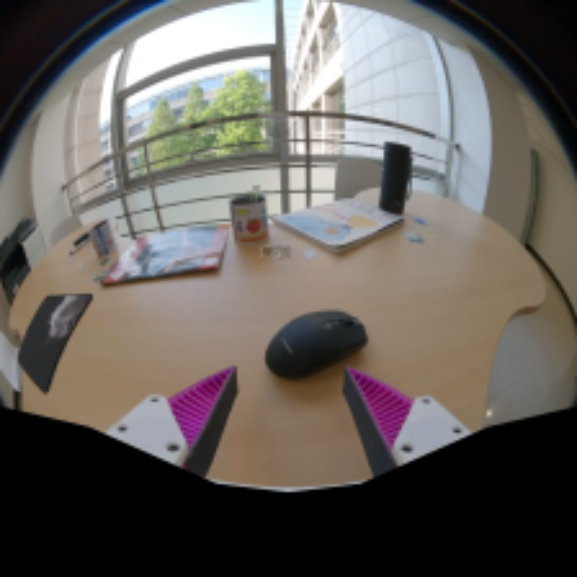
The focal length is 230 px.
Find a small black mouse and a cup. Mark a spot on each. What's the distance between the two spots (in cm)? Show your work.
Small black mouse: pixel (310, 343), depth ~ 20.8 cm
Cup: pixel (248, 217), depth ~ 39.6 cm
Difference across the image ~ 20.4 cm
Depth difference = 39.6 - 20.8 = 18.8 cm
Straight-line distance = sqrt(difference across the image**2 + depth difference**2) = sqrt(20.4**2 + 18.8**2) = 27.7 cm
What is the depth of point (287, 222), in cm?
48.8
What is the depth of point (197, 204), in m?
1.705
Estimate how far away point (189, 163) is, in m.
1.492
